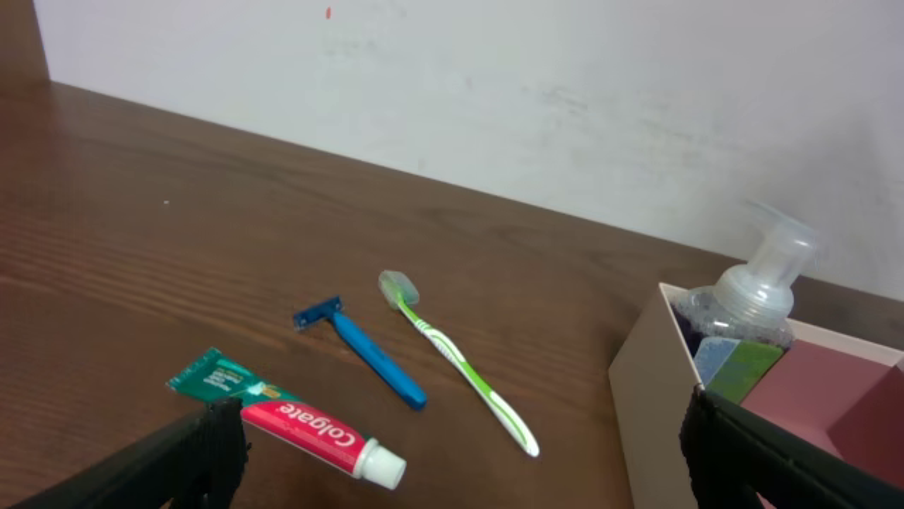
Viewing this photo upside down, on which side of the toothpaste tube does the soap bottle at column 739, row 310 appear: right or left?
Left
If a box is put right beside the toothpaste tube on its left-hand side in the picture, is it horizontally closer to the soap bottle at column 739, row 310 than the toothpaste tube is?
No
